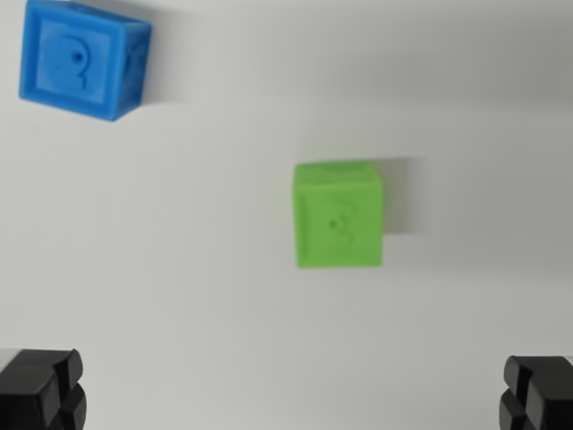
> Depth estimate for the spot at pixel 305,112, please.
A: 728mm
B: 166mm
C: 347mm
C
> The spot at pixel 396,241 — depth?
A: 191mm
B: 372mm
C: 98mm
B
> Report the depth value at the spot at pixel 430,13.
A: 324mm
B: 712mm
A
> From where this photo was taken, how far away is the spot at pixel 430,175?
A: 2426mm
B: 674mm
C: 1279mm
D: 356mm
D
